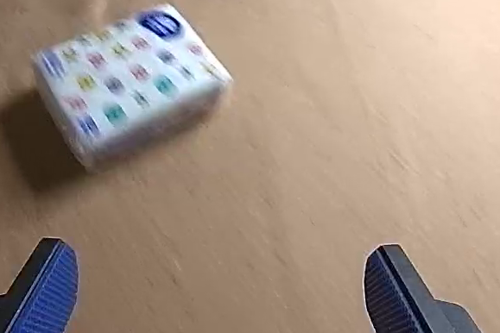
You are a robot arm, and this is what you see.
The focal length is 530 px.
From the image, the width of the box near [124, 84] is estimated at 0.077 m.
The depth at the box near [124, 84] is 0.227 m.
